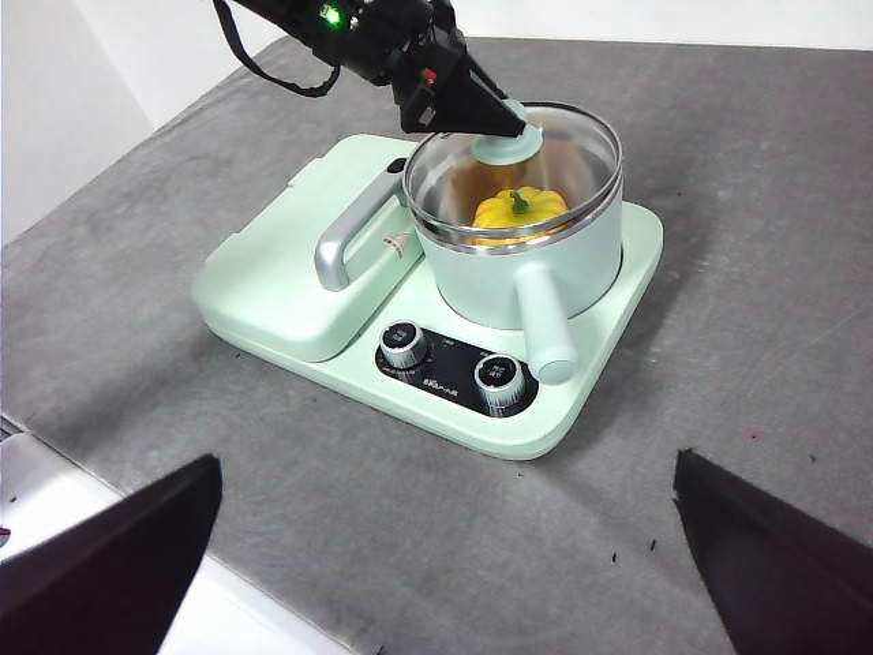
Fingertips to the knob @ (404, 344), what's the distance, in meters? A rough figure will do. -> around 0.34 meters
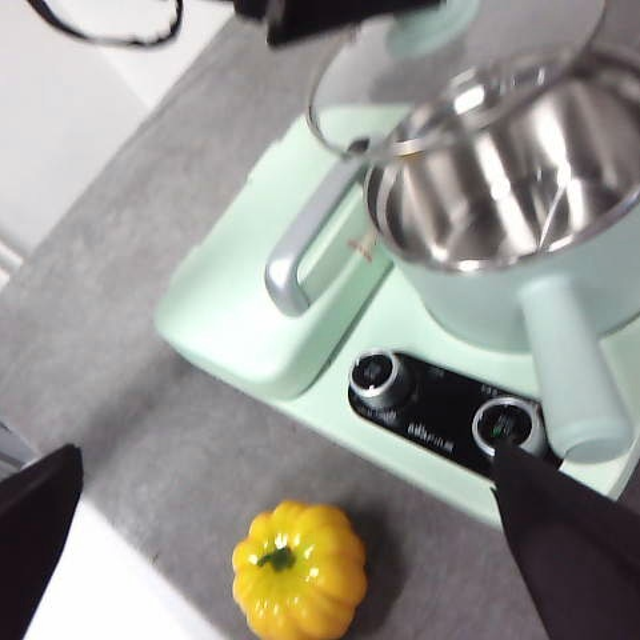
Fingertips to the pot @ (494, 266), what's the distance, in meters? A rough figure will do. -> around 0.20 meters
